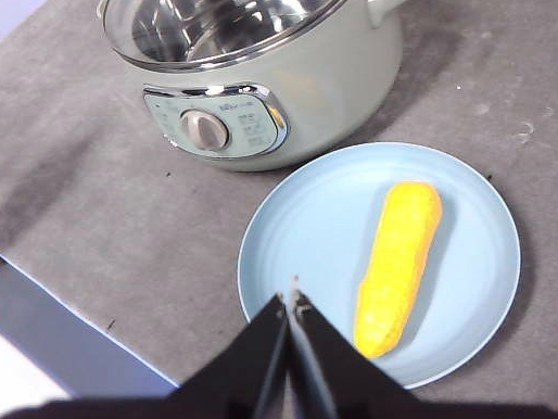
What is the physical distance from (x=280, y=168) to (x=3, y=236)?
30.1cm

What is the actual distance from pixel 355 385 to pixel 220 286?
0.326 metres

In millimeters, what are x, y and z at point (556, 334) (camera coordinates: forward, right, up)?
(305, 174, -79)

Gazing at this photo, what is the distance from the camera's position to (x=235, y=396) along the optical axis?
0.079 m

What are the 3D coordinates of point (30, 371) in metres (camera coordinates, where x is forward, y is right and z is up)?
(0.415, -0.207, -0.136)

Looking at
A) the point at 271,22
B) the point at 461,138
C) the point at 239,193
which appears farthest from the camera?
the point at 271,22

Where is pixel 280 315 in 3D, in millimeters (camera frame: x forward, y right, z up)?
(113, 0, -24)

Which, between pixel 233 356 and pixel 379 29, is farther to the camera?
pixel 379 29

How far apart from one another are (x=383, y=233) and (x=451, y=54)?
0.763 ft

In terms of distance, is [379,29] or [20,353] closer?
[379,29]

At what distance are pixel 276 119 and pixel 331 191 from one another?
8.1 centimetres

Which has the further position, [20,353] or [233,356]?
[20,353]

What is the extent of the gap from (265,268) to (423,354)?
0.135 m

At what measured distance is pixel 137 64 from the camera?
381mm

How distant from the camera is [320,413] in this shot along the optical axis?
8.5 cm

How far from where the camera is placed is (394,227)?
0.337 meters

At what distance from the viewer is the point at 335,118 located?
40.0 cm

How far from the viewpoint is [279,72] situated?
35.0 cm

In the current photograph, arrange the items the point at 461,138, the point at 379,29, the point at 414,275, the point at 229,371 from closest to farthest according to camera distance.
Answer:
the point at 229,371, the point at 414,275, the point at 379,29, the point at 461,138

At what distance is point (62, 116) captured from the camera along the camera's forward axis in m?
0.613

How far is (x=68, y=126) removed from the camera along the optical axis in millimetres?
596

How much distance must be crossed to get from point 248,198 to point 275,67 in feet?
0.449

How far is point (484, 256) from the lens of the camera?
342 millimetres
